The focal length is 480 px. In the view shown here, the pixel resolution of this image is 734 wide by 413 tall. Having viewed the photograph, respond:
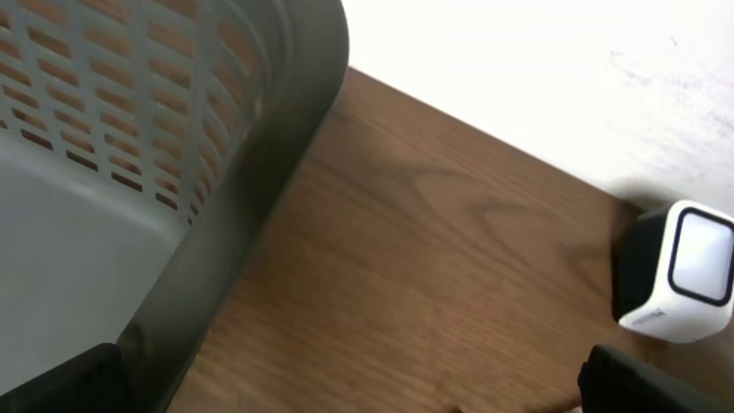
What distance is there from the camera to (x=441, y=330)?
0.427 m

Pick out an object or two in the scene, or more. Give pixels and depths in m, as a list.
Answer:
- white scanner (680, 271): 0.450 m
- grey basket (273, 134): 0.142 m

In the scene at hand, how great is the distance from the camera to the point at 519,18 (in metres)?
0.418

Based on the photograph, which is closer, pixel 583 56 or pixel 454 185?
pixel 583 56

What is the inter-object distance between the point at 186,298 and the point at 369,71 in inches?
17.69

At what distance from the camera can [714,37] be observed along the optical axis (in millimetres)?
381

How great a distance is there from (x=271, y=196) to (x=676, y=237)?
452 millimetres

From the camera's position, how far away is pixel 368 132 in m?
0.491

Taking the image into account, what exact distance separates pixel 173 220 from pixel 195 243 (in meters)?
0.281

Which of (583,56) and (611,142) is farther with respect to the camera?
(611,142)

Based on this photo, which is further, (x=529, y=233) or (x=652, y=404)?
(x=529, y=233)

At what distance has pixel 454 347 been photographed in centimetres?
42.5

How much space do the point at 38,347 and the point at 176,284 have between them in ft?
0.958

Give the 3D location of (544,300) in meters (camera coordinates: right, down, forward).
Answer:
(0.174, 0.093, 0.474)

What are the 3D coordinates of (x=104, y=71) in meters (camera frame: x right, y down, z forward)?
(-0.143, -0.074, 0.251)

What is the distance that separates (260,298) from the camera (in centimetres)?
38.8

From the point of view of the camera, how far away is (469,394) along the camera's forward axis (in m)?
0.412

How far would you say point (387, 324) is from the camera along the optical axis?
0.414 metres
